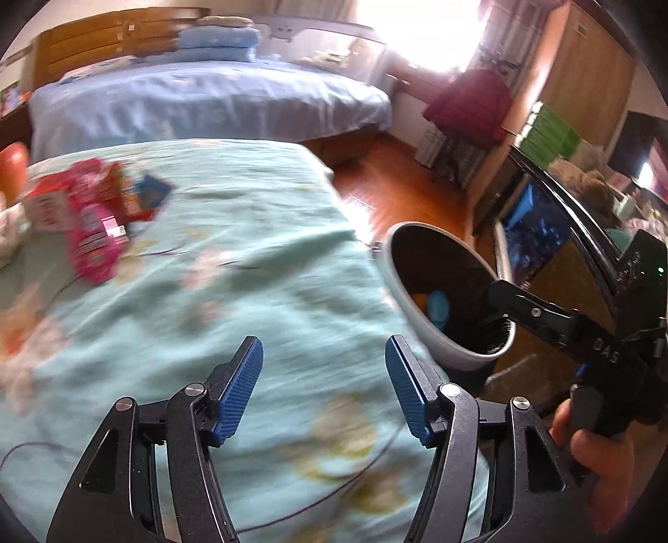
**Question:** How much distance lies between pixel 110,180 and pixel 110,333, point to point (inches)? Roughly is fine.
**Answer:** roughly 4 inches

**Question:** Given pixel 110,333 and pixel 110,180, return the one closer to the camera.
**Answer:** pixel 110,333

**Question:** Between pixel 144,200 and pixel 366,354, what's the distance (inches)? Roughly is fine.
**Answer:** roughly 8 inches

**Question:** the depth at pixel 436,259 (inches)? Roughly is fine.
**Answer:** roughly 14 inches

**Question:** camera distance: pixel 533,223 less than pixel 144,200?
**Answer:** no

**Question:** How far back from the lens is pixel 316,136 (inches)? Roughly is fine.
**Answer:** roughly 35 inches

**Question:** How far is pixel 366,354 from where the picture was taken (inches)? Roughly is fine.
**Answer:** roughly 6 inches

